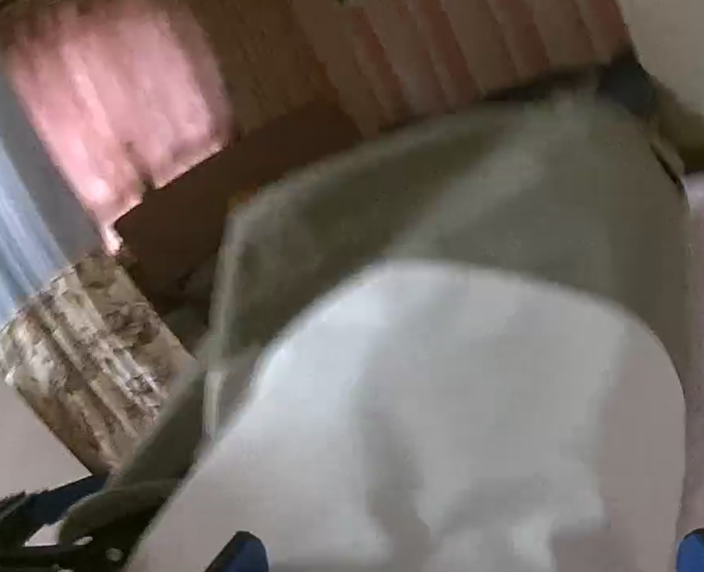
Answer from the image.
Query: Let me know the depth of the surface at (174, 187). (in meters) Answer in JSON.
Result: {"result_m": 2.69}
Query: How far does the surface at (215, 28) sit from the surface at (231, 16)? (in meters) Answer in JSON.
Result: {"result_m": 0.19}
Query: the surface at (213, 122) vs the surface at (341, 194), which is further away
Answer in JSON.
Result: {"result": "surface at (213, 122)"}
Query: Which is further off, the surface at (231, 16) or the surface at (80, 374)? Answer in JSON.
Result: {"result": "surface at (231, 16)"}
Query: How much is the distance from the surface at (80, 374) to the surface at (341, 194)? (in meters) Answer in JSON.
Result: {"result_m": 1.40}
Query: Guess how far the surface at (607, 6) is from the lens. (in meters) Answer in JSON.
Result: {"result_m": 2.32}
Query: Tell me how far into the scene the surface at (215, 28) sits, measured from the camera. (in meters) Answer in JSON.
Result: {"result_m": 2.98}
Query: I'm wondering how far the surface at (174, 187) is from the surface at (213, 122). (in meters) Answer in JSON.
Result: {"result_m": 0.53}
